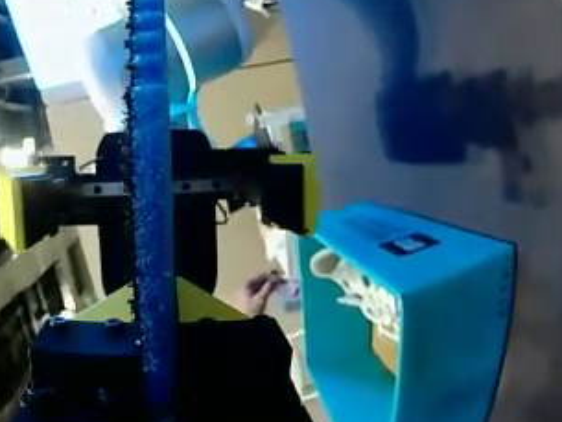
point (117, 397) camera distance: 6.8 centimetres
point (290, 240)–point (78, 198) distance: 160.8 centimetres
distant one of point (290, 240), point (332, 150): Point (290, 240)
